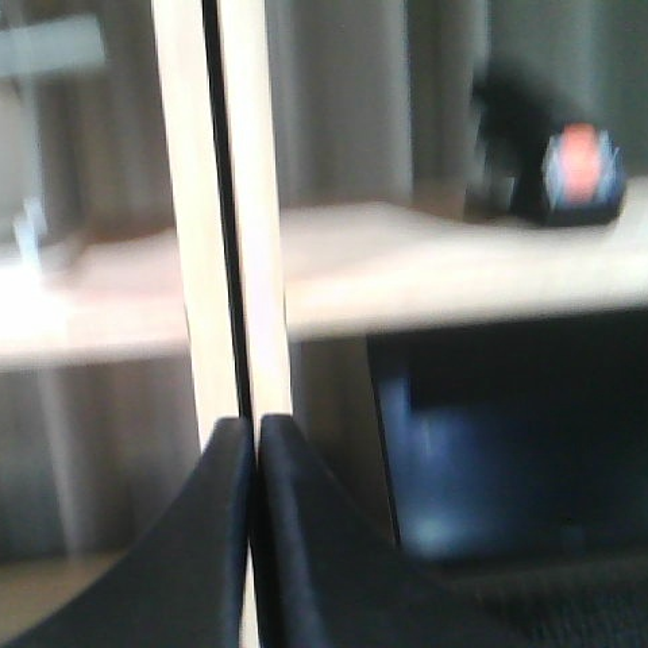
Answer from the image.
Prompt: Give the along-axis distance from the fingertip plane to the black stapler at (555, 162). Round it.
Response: 0.24 m

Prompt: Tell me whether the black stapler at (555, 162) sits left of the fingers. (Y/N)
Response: N

